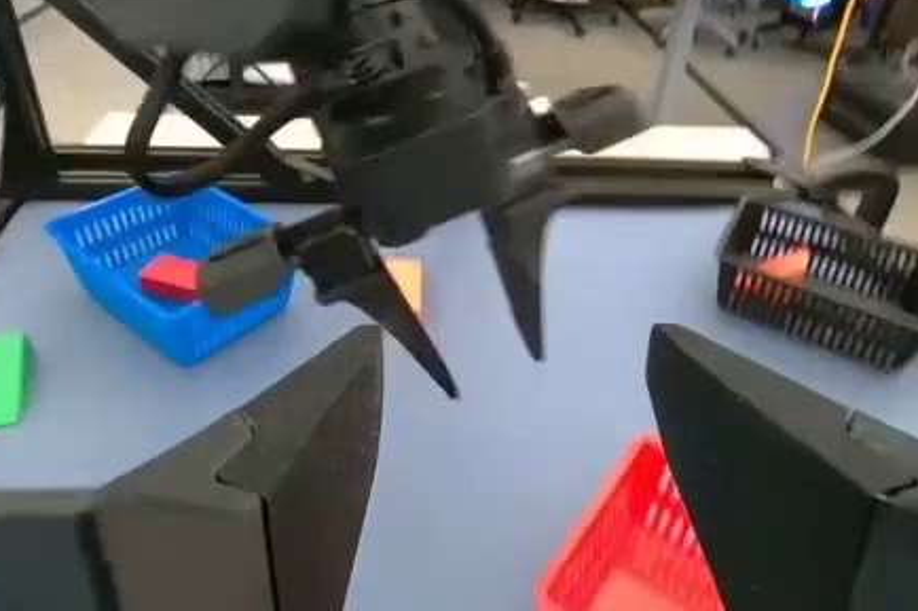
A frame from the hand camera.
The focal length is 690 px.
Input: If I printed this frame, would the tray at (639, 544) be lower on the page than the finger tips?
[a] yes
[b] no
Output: a
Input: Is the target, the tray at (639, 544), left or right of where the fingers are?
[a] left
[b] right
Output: b
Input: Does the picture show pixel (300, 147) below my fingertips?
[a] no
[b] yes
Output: a
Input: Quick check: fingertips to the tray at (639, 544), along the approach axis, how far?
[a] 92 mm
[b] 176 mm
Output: b
